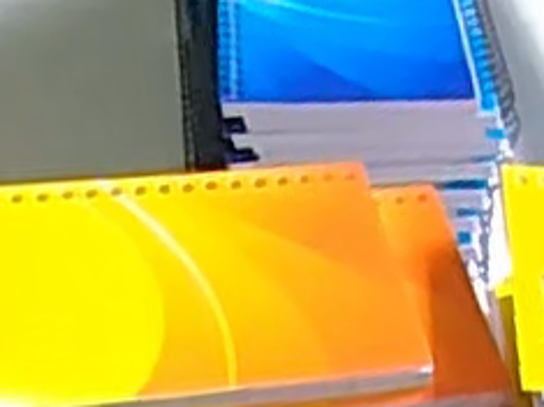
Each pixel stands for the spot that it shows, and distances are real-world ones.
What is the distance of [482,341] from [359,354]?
0.114 feet

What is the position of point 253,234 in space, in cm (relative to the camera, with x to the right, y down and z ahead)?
(-0.5, 0.8, 38.3)

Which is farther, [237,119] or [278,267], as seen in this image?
[237,119]

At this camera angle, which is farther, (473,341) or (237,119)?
(237,119)

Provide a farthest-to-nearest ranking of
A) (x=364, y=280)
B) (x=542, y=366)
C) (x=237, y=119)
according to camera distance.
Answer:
(x=237, y=119) → (x=364, y=280) → (x=542, y=366)

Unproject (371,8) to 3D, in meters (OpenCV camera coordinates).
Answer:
(0.034, -0.066, 0.507)

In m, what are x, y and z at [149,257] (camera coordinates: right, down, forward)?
(-0.031, 0.014, 0.375)

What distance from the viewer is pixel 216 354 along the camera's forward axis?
0.354 meters

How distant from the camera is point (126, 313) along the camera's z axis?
0.361 metres

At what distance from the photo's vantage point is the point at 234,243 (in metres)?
0.381

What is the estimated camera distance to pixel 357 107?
464 millimetres

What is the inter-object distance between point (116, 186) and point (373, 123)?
9.9 cm

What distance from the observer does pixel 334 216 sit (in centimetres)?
39.4

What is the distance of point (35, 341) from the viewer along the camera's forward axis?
1.159ft

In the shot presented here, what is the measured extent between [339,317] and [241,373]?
30mm

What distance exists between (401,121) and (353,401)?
13.5 cm

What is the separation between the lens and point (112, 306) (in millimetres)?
362

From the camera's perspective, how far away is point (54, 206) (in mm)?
391

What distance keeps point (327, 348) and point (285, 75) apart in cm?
13.8

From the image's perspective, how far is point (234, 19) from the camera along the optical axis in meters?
0.500

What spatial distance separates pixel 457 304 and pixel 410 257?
17 millimetres

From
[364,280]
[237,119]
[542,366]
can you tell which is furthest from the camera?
[237,119]
